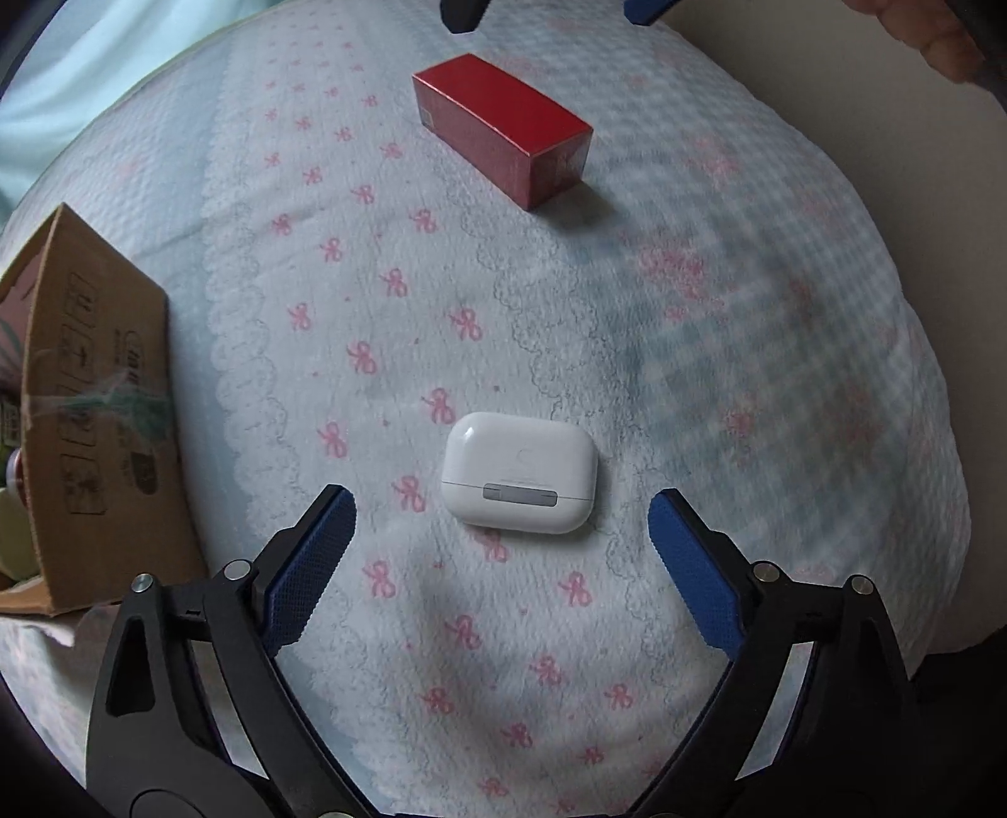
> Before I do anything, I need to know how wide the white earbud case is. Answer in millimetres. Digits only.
57
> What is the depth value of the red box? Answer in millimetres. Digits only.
148
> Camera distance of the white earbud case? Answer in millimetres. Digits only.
134
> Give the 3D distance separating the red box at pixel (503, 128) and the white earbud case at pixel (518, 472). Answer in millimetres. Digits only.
148
